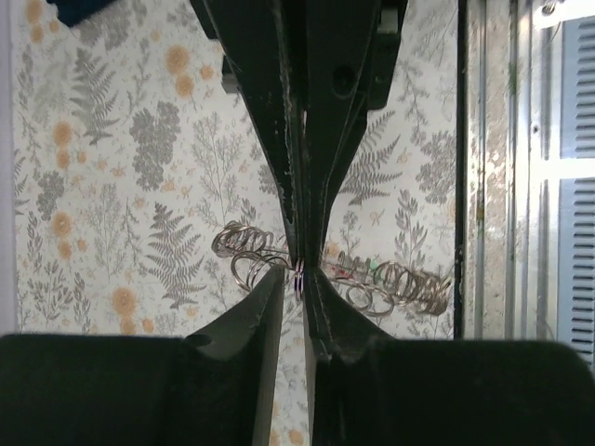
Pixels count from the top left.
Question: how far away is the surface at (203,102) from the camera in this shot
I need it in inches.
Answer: About 20 inches.

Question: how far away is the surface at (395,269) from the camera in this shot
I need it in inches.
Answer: About 17 inches.

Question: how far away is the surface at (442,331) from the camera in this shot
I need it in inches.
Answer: About 16 inches.

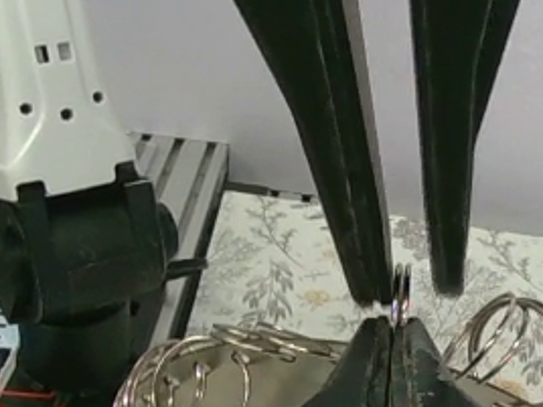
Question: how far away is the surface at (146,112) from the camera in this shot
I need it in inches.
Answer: About 30 inches.

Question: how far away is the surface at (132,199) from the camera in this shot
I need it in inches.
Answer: About 17 inches.

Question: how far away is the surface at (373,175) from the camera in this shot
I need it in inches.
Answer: About 5 inches.

